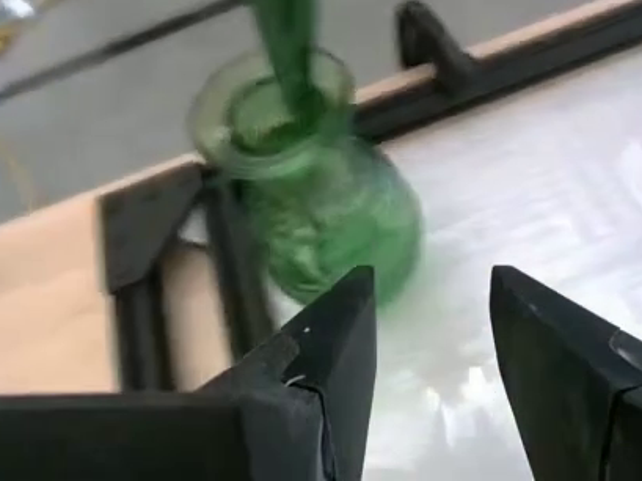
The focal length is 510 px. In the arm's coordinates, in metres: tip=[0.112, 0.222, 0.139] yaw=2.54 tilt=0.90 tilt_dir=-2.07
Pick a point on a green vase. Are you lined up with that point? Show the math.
Green vase: pixel (306, 189)
Where the gripper would land if lowered vertically: (447, 406)
Offset right in the image ~ -0.041 m
Offset up in the image ~ 0.052 m
Image right, in the arm's axes = (cos(yaw), sin(yaw)) = (cos(2.54), sin(2.54)) = (-0.824, 0.566)
Image up, in the arm's axes = (-sin(yaw), cos(yaw)) = (-0.566, -0.824)
Move = offset right * image right + offset up * image up = -0.041 * (-0.824, 0.566) + 0.052 * (-0.566, -0.824) = (0.004, -0.066) m
Target = tip + move = (0.112, 0.222) + (0.004, -0.066) = (0.116, 0.156) m
Distance to move = sqrt(0.004**2 + (-0.066)**2) = 0.066 m
Lined up (within 0.02 m)? 0.066 >= 0.02, so no
